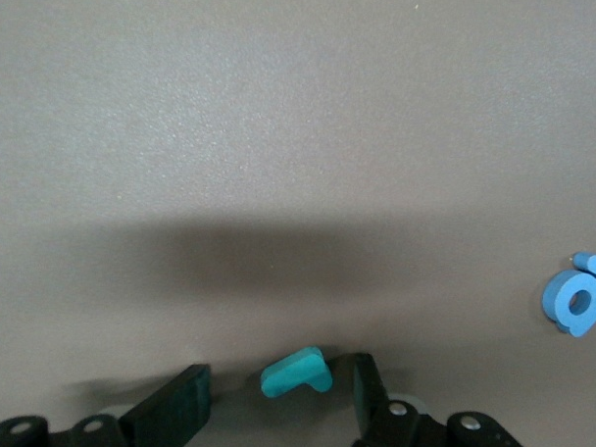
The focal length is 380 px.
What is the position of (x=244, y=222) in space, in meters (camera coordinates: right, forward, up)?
(-0.020, 0.141, 0.001)

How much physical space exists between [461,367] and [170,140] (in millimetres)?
148

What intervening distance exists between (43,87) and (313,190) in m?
0.099

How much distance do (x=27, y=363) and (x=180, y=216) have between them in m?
0.075

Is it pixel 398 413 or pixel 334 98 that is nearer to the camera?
pixel 398 413

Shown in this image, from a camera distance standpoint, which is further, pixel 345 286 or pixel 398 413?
pixel 345 286

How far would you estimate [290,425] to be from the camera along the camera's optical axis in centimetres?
15.1

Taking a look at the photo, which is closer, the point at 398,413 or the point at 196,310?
the point at 398,413

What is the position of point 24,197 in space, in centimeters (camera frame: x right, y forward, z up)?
(-9.4, 13.0, 0.9)

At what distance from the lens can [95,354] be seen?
138 mm

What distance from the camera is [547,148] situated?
0.157 metres

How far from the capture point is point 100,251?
0.443 feet

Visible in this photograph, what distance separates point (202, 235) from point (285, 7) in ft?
0.289

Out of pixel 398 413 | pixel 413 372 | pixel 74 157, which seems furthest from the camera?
pixel 413 372

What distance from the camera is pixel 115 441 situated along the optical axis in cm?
9.8

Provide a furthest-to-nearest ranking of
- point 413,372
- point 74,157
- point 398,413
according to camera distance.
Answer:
1. point 413,372
2. point 74,157
3. point 398,413

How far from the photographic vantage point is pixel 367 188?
0.483ft

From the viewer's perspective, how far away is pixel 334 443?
0.505ft

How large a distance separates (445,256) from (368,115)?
0.213 ft

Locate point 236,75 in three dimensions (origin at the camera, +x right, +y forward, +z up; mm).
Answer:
(-22, 137, 53)

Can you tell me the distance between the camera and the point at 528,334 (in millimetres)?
163

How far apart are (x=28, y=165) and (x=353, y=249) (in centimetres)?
11.9

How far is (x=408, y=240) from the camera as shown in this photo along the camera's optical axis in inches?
5.96
